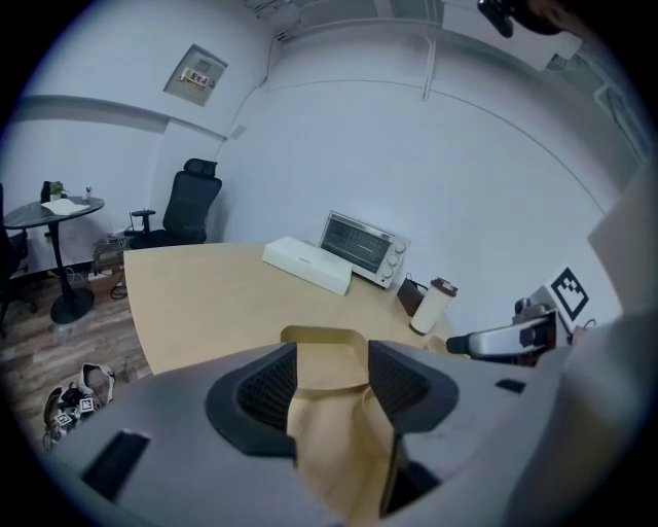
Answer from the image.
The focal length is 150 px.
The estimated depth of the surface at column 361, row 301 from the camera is fifty-four centimetres.
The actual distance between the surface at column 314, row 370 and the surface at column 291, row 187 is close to one hundred twenty-three centimetres.
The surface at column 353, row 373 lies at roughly twenty-five centimetres from the camera.
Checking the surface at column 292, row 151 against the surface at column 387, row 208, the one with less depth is the surface at column 387, row 208.
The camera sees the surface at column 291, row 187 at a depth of one hundred fourteen centimetres.
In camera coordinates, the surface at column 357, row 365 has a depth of twenty-seven centimetres.
